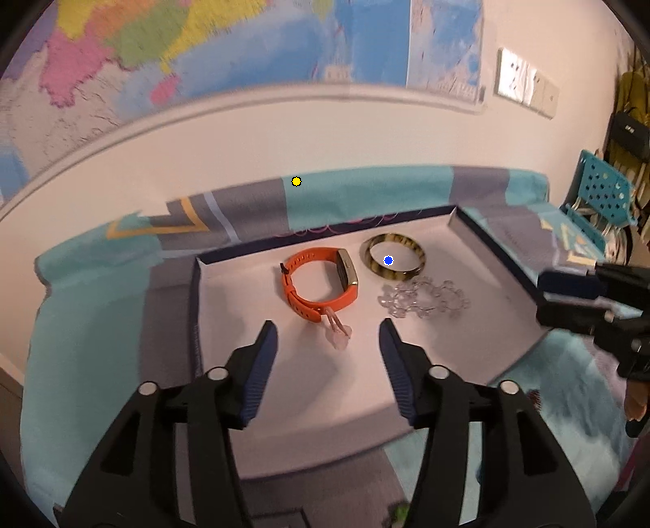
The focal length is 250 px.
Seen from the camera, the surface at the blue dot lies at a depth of 243 millimeters.
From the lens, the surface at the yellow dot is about 280 millimeters away.
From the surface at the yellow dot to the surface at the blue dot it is 139 millimeters.
